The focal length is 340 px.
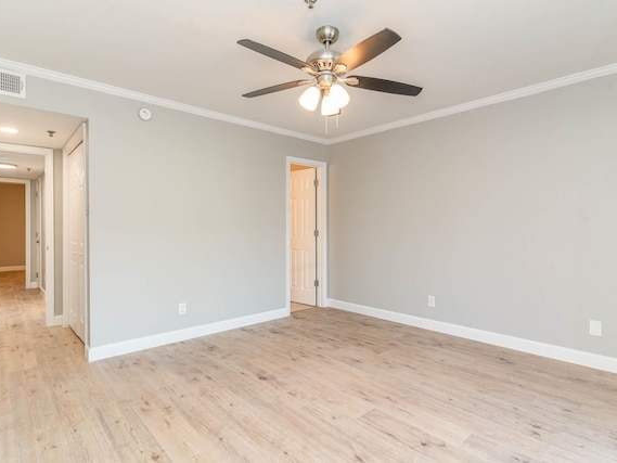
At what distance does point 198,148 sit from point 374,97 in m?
2.00

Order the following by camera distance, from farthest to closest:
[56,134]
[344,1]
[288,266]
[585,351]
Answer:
1. [288,266]
2. [56,134]
3. [585,351]
4. [344,1]

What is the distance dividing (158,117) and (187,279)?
174cm

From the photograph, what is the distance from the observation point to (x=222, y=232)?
4.09m

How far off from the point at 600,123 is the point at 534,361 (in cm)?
217

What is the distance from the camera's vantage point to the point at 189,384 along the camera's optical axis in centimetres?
272

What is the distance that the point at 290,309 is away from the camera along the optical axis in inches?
194

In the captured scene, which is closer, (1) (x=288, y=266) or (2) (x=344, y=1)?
(2) (x=344, y=1)

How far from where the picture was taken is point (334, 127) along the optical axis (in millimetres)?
4550

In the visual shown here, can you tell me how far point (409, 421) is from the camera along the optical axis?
217 cm

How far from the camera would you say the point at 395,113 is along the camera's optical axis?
13.0ft

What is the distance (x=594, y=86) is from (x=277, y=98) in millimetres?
2850

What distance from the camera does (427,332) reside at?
13.0 feet

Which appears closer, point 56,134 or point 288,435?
point 288,435

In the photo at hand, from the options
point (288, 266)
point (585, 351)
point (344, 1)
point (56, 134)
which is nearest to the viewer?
point (344, 1)

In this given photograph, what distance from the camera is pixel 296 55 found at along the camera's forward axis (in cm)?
263

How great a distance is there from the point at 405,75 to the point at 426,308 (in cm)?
262

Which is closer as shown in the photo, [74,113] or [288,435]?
[288,435]

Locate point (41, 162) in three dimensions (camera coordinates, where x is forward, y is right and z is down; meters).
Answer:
(4.86, -3.75, -0.97)

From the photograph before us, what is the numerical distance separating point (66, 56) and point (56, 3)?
73 cm

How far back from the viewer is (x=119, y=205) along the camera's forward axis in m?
3.34

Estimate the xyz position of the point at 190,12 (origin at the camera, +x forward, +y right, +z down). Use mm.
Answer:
(2107, -724, -1342)

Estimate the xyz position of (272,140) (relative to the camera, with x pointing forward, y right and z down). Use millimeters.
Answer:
(4586, -478, -1218)
